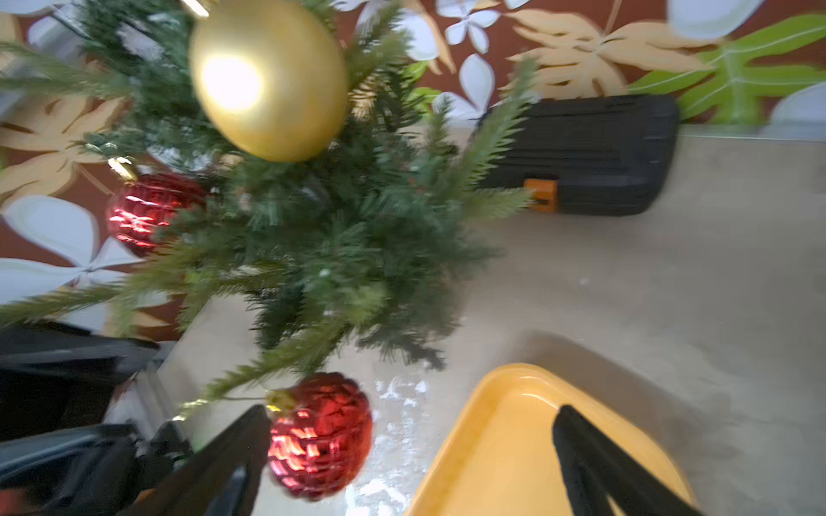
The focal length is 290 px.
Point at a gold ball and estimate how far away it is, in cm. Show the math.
Position in the image: (268, 69)
Opposite edges: (193, 80), (347, 80)
Apparent span = 347 - 193 = 154 px
True span ≈ 5.5 cm
Distance = focal length × true span / apparent span = 290 × 5.5 / 154 = 10.4 cm
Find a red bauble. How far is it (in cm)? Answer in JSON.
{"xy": [147, 201], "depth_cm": 16.2}
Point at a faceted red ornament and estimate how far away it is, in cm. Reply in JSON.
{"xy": [319, 446], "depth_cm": 13.6}
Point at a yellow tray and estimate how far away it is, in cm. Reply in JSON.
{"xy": [494, 471], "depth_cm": 29.6}
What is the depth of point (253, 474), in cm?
8.6
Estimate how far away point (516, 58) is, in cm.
45.6
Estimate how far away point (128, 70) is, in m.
0.144
